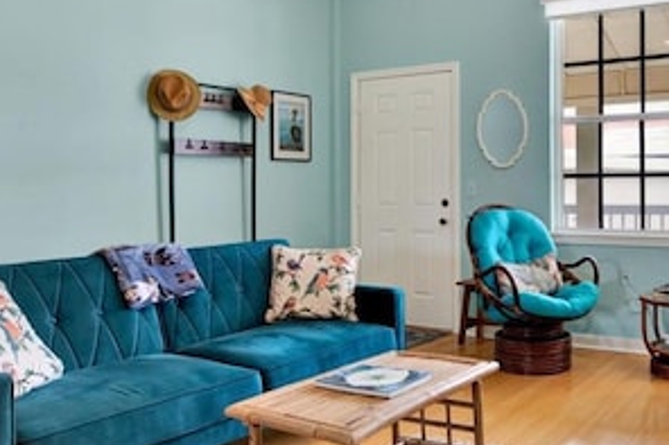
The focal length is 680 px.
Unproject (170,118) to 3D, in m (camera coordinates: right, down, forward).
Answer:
(-0.99, -0.67, 4.58)

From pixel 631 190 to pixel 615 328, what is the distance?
0.95 m

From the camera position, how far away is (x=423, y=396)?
221 cm

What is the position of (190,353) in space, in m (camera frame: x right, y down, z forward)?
(-0.58, 0.56, 3.13)

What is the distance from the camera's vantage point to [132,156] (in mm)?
4483

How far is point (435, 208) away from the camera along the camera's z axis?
5.27 metres

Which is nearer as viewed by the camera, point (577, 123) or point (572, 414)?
point (572, 414)

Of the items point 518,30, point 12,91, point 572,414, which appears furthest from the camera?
point 518,30

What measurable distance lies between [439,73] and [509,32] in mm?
643

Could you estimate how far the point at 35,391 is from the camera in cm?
255

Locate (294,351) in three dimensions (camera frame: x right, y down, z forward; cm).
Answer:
(-15, 56, 308)

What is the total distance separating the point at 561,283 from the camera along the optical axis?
4.25 meters

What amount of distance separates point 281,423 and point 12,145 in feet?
8.57

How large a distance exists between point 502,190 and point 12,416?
140 inches

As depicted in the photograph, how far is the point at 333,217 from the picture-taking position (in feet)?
19.3

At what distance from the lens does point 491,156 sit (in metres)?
4.93

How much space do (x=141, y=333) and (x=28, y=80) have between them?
1.70m

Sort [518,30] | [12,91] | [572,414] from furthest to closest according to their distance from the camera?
[518,30] → [12,91] → [572,414]

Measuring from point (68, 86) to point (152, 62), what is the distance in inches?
22.4

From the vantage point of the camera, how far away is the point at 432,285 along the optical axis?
5.34 metres

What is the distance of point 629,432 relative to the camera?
2.90 meters

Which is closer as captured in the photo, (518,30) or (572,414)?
(572,414)

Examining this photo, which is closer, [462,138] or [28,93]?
[28,93]
